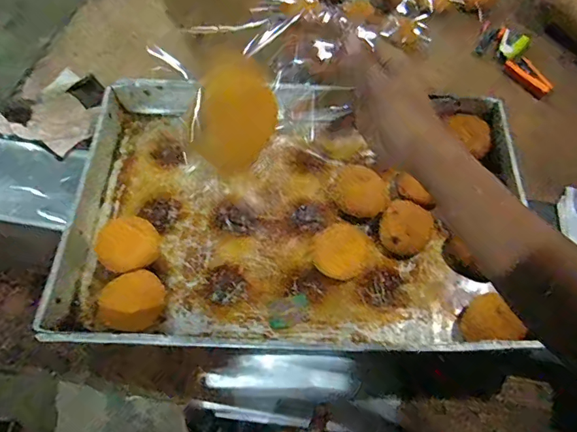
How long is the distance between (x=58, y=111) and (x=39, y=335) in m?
0.369

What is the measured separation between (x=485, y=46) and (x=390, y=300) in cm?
57.0

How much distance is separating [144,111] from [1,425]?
0.927 meters

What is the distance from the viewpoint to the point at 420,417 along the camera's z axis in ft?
1.868

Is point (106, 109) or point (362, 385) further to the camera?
point (106, 109)

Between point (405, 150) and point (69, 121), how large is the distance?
0.568 meters

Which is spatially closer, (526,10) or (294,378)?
(294,378)

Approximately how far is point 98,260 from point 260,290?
0.719 ft

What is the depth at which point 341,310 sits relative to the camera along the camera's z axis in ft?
1.950

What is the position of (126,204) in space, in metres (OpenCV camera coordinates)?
(-0.233, -0.016, 0.677)

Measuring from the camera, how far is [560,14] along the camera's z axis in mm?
890

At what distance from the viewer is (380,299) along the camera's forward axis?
603 millimetres

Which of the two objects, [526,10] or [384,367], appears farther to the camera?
[526,10]

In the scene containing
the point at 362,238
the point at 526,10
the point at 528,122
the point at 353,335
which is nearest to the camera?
the point at 353,335

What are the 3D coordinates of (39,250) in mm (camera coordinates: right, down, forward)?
(-359, 51, 686)

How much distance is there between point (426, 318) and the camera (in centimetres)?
59.1

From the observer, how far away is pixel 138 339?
20.92 inches

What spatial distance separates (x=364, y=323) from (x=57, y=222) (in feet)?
1.503

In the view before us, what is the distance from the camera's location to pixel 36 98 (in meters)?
0.728

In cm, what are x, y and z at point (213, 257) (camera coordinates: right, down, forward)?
(-10.3, 5.8, 64.1)

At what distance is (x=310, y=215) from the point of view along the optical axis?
66.9 centimetres

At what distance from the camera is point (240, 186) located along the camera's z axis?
0.700 m

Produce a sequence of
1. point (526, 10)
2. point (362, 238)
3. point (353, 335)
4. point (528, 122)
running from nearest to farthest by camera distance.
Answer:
point (353, 335), point (362, 238), point (528, 122), point (526, 10)
